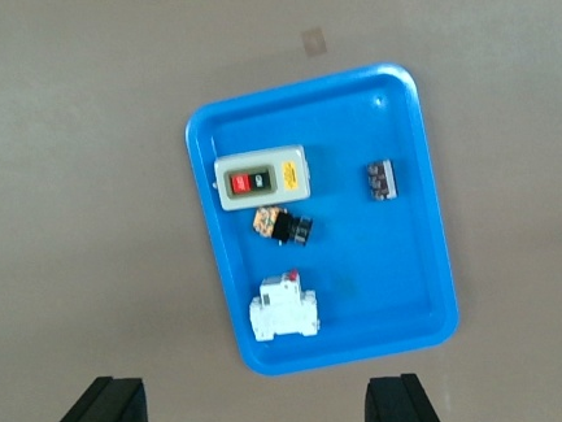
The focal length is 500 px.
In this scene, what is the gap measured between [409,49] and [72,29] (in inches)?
15.50

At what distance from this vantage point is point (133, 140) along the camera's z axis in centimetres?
60.9

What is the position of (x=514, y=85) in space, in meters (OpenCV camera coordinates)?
(0.266, -0.143, 0.566)

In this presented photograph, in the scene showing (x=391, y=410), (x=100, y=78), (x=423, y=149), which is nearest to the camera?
(x=391, y=410)

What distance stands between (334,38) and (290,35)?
5.0 centimetres

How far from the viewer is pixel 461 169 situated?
586 millimetres

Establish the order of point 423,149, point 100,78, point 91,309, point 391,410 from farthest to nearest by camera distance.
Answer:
point 91,309 → point 100,78 → point 423,149 → point 391,410

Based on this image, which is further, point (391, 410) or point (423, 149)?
point (423, 149)

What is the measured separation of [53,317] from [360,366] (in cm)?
40.1

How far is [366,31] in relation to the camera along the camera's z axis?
0.568 metres

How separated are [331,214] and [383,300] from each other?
0.411 ft

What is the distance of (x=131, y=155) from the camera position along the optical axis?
24.11 inches

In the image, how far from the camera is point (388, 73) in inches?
21.63

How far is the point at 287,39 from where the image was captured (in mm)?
576

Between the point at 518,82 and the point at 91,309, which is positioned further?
the point at 91,309

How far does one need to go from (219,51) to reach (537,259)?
450mm

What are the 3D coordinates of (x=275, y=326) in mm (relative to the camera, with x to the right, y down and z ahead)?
(-6, 137, 594)

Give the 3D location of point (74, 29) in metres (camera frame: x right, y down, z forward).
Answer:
(-0.242, -0.214, 0.593)

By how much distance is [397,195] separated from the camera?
59.4 centimetres

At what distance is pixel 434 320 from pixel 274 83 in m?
0.339

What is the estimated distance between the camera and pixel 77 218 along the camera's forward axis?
63.1 cm

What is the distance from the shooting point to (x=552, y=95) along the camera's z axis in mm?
564

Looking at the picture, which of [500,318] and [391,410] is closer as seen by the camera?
[391,410]
